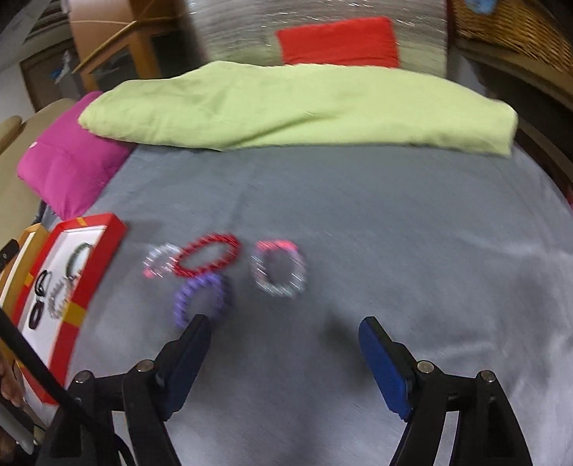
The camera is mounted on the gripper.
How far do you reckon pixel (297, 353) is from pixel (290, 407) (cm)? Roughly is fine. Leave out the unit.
4
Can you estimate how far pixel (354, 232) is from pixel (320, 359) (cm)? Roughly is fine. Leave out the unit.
12
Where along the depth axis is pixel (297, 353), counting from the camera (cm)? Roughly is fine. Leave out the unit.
15
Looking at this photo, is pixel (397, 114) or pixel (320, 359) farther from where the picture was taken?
pixel (397, 114)
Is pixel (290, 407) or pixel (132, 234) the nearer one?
pixel (290, 407)
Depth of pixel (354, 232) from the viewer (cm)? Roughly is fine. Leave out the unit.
22
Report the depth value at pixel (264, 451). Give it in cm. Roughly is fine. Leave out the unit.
11
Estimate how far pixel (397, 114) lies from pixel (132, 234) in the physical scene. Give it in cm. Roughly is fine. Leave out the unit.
43
